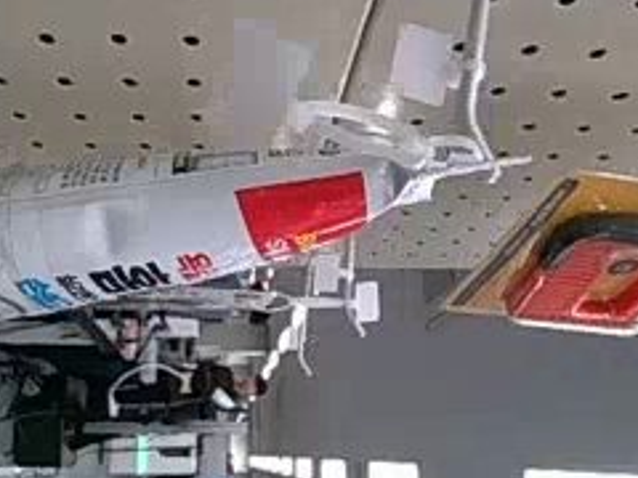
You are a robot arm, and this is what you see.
Give a pixel on a hook, and its distance along the optical axis in meters. (482, 3), 0.14 meters
Is the spot at (9, 391) at a shallower depth than the spot at (498, 33)? Return a boolean. false
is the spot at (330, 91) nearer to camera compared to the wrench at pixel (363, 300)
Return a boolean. I'd need a view that shows the wrench, and this one doesn't.
what is distance of the spot at (110, 386) to the camera
(in meters) Answer in a sentence. Looking through the camera, the spot at (110, 386) is about 3.98 meters away.
